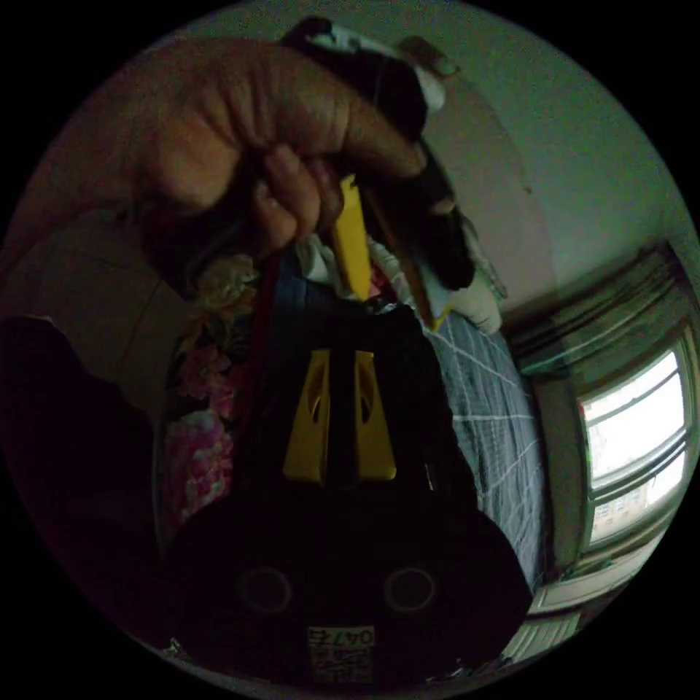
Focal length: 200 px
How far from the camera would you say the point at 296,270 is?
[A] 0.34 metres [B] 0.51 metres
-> A
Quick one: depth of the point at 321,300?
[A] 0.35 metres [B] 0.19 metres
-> A
